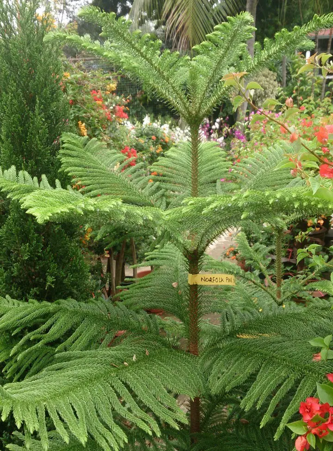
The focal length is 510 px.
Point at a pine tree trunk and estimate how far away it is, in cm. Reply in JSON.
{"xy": [194, 288], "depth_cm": 111.9}
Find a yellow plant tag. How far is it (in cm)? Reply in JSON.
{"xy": [211, 279], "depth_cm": 108.8}
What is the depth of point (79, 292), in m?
1.355
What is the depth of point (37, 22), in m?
1.316
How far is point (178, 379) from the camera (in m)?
1.014
